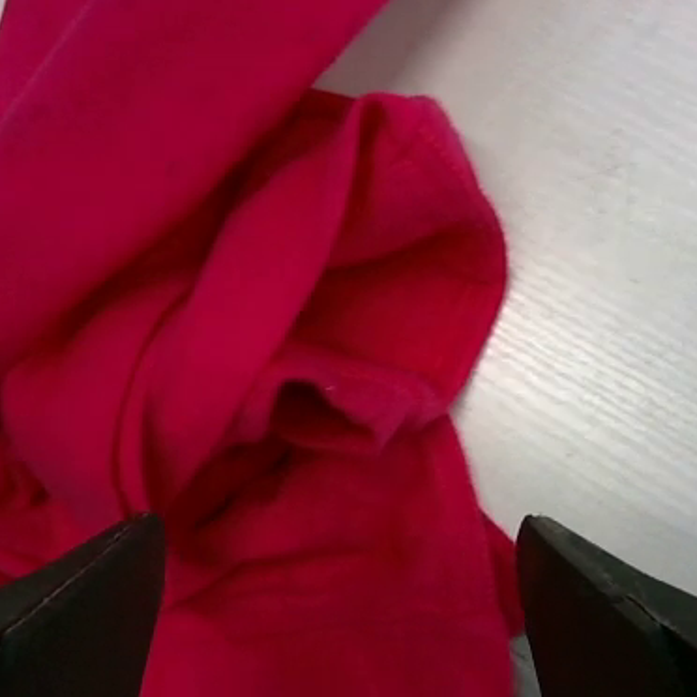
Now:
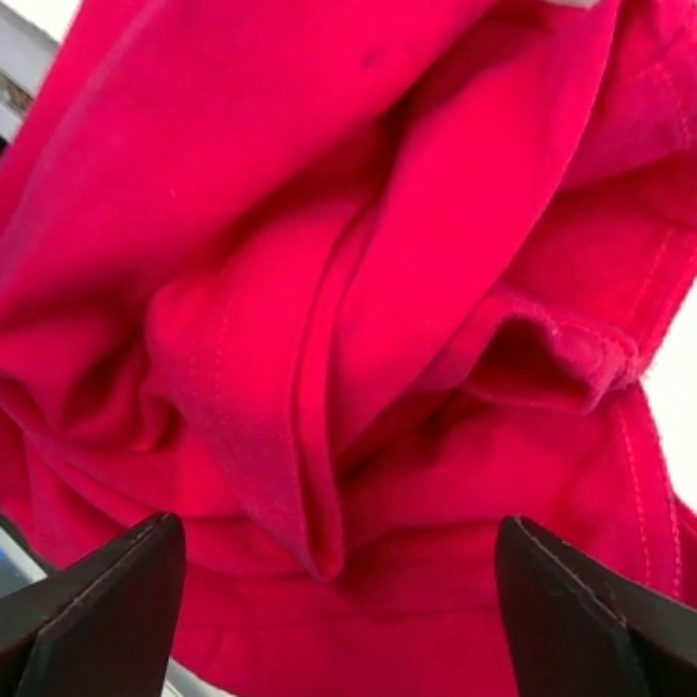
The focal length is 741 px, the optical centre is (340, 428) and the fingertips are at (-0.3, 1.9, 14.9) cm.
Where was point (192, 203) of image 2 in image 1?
[32, 295]
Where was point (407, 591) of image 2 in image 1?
[262, 616]
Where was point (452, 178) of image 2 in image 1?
[244, 264]
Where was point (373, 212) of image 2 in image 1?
[190, 295]
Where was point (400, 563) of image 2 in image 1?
[252, 592]
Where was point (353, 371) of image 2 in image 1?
[167, 429]
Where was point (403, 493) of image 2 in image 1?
[248, 530]
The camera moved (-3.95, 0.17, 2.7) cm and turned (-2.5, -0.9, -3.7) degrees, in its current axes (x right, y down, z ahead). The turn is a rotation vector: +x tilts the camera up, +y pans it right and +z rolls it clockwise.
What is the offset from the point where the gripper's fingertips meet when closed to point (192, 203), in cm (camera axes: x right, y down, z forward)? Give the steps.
In image 1: (32, 295)
Lens distortion: small
Corrected for the turn = (32, 295) rotated by (2.5, 0.9, 3.7) degrees = (53, 243)
Shift in x = 53 − 192 = -139 px
Pixels from centre = 53 − 340 = -287 px
Depth = (focal length × move right − pixels from centre × move ahead) / shift = (741 × (-3.95) − (-287) × 2.7) / (-139) = (-2926.95 − (-774.9)) / (-139) = -2152.05 / (-139) = 15.5 cm
Right of the camera = (x − centre x) × depth / focal length = (192 − 340) × 15.5 / 741 = -3.1 cm
Down from the camera = (y − centre y) × depth / focal length = (203 − 428) × 15.5 / 741 = -4.7 cm
Offset = (right, down, depth) − fingertips = (-3.1, -4.7, 15.5) − (-0.3, 1.9, 14.9) = (-2.8, -6.6, 0.6) cm
Between the fingers? no
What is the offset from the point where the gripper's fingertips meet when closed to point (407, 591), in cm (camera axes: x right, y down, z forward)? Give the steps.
In image 1: (262, 616)
Lens distortion: small
Corrected for the turn = (262, 616) rotated by (2.5, 0.9, 3.7) degrees = (264, 577)
Shift in x = 264 − 407 = -143 px
Pixels from centre = 264 − 340 = -76 px
Depth = (focal length × move right − pixels from centre × move ahead) / shift = (741 × (-3.95) − (-76) × 2.7) / (-143) = (-2926.95 − (-205.2)) / (-143) = -2721.75 / (-143) = 19.0 cm
Right of the camera = (x − centre x) × depth / focal length = (407 − 340) × 19.0 / 741 = 1.7 cm
Down from the camera = (y − centre y) × depth / focal length = (591 − 428) × 19.0 / 741 = 4.2 cm
Offset = (right, down, depth) − fingertips = (1.7, 4.2, 19.0) − (-0.3, 1.9, 14.9) = (2.0, 2.3, 4.1) cm
Between the fingers? no
